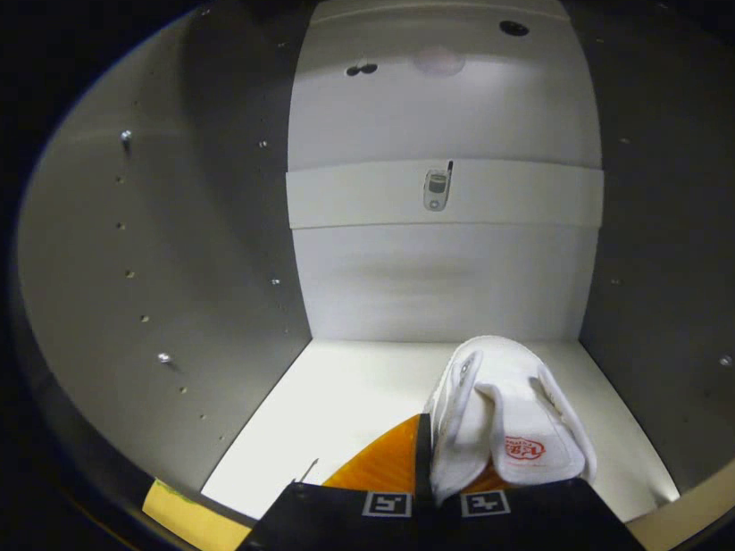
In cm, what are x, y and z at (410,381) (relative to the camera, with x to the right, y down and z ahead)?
(4.3, 13.8, 30.3)

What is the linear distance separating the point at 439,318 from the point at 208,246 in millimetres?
285

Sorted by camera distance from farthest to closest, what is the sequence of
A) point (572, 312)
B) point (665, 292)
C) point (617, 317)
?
1. point (572, 312)
2. point (617, 317)
3. point (665, 292)

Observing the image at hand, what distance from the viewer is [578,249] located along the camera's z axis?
0.277m

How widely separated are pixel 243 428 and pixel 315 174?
0.332 metres

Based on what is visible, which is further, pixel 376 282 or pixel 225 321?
pixel 376 282

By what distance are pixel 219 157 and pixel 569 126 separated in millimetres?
370

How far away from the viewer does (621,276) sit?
22.0 centimetres

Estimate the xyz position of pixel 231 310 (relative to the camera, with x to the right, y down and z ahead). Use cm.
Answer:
(-13.4, 3.6, 25.4)

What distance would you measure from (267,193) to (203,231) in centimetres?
11.0

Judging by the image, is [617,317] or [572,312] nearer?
[617,317]

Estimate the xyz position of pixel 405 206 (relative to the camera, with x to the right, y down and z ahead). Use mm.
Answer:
(39, -88, 311)

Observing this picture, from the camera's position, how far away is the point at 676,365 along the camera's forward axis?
0.116 m

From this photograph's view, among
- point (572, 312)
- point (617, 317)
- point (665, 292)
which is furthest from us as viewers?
point (572, 312)

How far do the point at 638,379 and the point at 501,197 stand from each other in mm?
275

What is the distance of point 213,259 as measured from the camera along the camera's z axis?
0.228 meters

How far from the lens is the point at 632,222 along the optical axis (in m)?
0.192

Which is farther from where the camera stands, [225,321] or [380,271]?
[380,271]

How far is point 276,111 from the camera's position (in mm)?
275

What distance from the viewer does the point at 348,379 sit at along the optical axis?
320mm

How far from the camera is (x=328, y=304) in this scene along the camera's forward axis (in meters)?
0.386

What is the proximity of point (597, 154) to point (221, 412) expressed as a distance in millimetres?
520

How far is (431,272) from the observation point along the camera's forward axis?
334 millimetres
